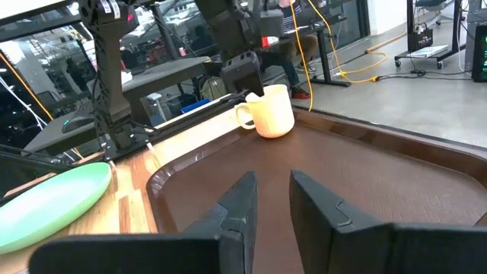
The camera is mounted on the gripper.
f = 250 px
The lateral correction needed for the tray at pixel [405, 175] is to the right.
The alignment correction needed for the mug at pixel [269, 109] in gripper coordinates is 3 cm right and 6 cm down.
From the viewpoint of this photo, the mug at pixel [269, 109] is 48 cm away.
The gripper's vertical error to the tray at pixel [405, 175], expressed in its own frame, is 10 cm down.
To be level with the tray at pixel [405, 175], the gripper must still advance 18 cm.
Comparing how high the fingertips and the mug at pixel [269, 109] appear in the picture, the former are lower.
